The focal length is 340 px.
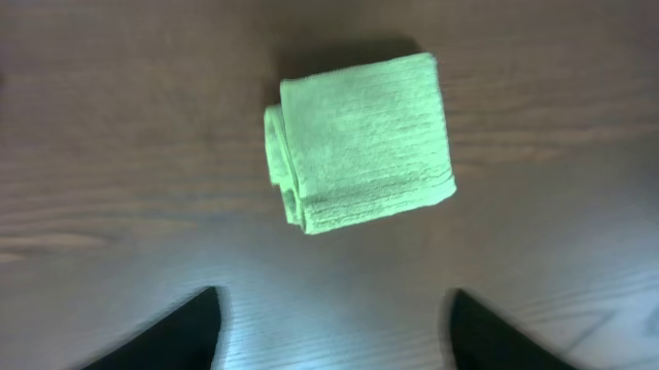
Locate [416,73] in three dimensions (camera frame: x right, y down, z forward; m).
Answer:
(0.067, -0.089, 0.265)

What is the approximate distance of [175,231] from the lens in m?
0.279

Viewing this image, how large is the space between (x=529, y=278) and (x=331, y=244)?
0.209 m

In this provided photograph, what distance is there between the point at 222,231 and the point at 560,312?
1.146 ft

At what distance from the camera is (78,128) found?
0.266 meters

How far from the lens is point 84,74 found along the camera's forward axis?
26.6cm

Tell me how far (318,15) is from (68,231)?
27.7 centimetres

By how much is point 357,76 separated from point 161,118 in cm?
16.5

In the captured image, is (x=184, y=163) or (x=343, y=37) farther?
(x=343, y=37)

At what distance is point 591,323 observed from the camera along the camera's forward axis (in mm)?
352

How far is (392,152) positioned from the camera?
0.888 feet

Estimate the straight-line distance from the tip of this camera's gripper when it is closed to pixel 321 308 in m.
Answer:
0.220

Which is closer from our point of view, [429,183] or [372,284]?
[429,183]

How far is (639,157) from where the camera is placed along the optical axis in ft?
1.185

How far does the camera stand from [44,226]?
0.860 ft

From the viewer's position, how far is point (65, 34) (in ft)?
0.865

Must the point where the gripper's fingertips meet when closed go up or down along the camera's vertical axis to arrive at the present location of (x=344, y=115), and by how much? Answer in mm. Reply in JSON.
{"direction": "up", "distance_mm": 89}

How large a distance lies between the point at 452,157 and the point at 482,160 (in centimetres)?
3.2

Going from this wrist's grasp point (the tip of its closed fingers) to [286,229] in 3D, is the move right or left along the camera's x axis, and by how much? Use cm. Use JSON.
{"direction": "left", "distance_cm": 3.9}

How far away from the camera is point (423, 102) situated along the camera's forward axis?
0.270 metres

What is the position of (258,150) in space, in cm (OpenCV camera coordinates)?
(-6.4, -3.1, 29.0)

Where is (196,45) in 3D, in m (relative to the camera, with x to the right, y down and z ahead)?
(-0.115, -0.119, 0.281)

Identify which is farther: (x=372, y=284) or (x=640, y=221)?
(x=640, y=221)

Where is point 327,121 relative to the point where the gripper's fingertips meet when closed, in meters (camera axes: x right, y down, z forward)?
(-0.003, -0.083, 0.164)

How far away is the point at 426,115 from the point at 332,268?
0.156 metres
